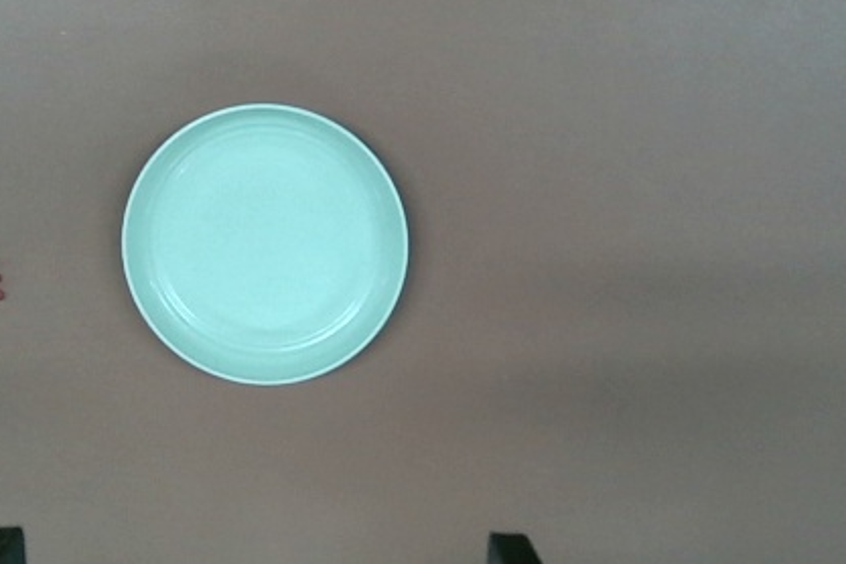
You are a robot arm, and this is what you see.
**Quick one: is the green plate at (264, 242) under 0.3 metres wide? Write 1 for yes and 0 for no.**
1

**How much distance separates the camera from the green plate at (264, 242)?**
22.2 inches.

